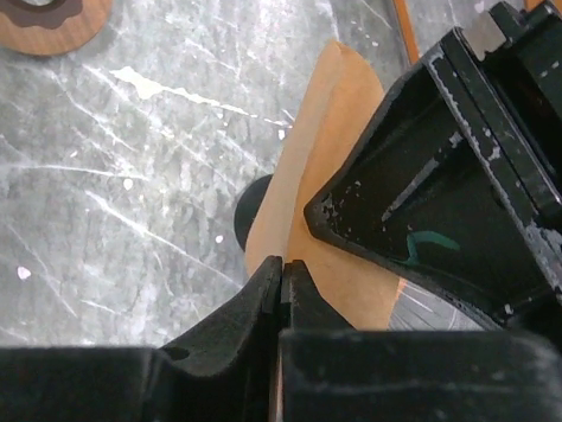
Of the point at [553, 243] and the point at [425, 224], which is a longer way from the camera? the point at [425, 224]
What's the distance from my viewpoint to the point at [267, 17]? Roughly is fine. approx. 40 cm
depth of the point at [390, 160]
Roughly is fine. approx. 15 cm
